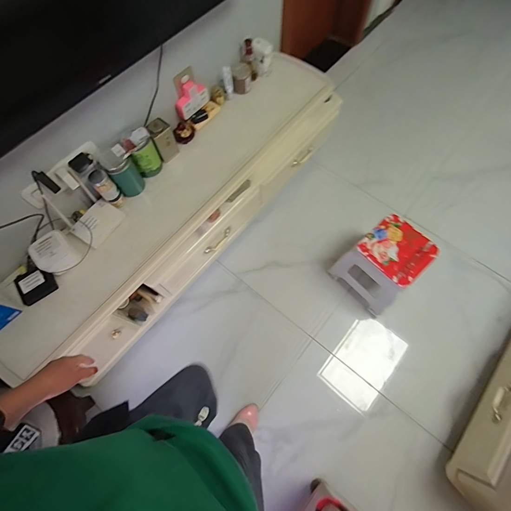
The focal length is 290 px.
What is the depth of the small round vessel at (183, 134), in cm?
114.1
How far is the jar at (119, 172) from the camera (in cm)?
100.5
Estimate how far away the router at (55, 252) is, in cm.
91.9
